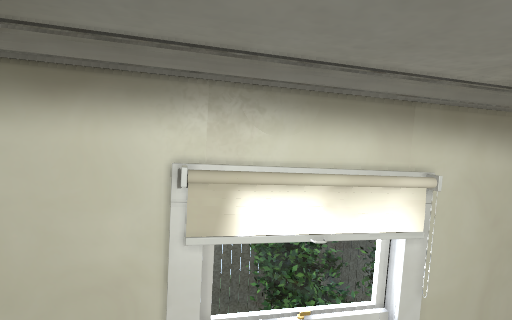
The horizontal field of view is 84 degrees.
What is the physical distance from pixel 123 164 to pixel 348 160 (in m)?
0.778

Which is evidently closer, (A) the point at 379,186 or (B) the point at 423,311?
(A) the point at 379,186

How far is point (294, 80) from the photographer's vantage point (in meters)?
0.964

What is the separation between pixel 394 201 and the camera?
1076mm

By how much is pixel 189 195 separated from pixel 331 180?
1.547 feet

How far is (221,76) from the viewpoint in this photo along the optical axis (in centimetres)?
91.7

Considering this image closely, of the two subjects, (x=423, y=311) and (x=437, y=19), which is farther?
(x=423, y=311)

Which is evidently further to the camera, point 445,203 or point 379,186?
point 445,203

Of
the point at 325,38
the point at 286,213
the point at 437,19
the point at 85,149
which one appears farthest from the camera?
the point at 286,213

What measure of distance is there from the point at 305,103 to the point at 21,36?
2.780 feet

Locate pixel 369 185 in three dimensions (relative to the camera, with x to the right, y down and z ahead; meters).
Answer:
(0.401, 0.090, 1.002)

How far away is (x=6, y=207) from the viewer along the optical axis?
81.6 cm

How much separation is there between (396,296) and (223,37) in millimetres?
1179

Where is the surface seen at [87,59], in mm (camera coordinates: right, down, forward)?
(-485, -290, 818)

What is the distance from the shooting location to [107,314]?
2.969 ft

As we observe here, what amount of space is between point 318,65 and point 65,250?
0.981 metres

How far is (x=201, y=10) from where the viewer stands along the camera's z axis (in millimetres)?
604

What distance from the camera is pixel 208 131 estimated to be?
933 millimetres

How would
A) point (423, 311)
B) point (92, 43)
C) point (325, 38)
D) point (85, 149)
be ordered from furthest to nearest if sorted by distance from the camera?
point (423, 311), point (85, 149), point (92, 43), point (325, 38)

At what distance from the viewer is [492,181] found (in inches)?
48.60

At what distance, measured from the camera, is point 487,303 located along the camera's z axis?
1286 mm

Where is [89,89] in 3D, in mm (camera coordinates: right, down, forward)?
(-493, -209, 841)

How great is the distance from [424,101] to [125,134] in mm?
1095
